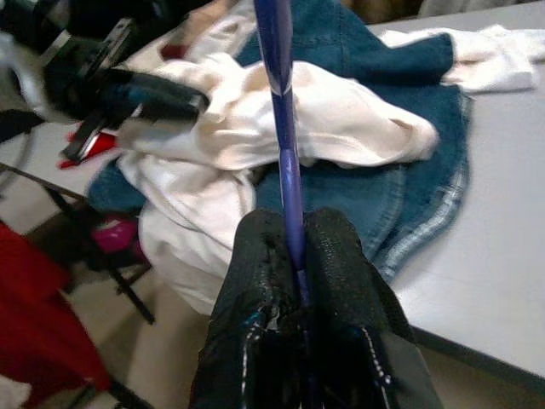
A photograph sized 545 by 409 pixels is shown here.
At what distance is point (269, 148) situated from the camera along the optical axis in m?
0.286

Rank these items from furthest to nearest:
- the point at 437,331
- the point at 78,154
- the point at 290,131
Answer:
the point at 78,154
the point at 437,331
the point at 290,131

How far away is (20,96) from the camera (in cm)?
26.0

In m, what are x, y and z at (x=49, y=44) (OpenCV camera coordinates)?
(-0.163, -0.115, 0.248)

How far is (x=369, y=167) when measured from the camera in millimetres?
299

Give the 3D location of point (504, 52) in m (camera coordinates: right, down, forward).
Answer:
(0.300, -0.196, 0.445)

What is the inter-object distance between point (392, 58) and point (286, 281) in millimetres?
377

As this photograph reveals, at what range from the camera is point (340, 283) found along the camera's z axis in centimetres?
6.3

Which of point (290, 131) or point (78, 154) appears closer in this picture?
point (290, 131)

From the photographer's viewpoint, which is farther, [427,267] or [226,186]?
[226,186]

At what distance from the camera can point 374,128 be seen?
279mm

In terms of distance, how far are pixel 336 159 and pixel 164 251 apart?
181mm

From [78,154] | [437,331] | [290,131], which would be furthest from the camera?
[78,154]

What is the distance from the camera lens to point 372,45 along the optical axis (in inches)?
16.25

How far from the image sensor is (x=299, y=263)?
0.250ft

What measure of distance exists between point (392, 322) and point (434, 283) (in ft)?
0.598

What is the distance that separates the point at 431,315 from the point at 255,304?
7.10 inches

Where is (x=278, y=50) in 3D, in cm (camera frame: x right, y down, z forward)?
(0.1, -3.2, 7.2)

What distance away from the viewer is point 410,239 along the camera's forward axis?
0.776 ft

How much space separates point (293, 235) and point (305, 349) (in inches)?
1.00

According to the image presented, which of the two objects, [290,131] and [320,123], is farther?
[320,123]

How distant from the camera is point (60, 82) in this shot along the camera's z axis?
25.4 centimetres

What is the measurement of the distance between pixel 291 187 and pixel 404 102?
13.32 inches
